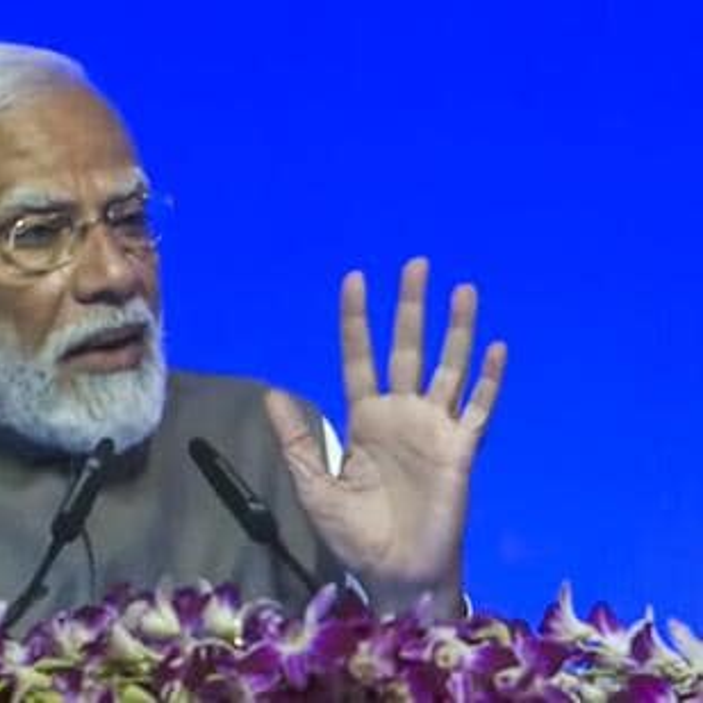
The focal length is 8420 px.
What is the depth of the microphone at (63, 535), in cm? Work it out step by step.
Edge pixels: (108, 439), (9, 629)
Physical size across the line of sight ≈ 11.3 cm
Apparent size = √((108 - 9)² + (629 - 439)²) = 214 px
Distance = focal length × physical size / apparent size = 8420 × 11.3 / 214 = 444.6 cm
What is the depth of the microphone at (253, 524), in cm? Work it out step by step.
Edge pixels: (190, 439), (316, 591)
Physical size across the line of sight ≈ 10.5 cm
Apparent size = √((316 - 190)² + (591 - 439)²) = 197 px
Distance = focal length × physical size / apparent size = 8420 × 10.5 / 197 = 448.8 cm
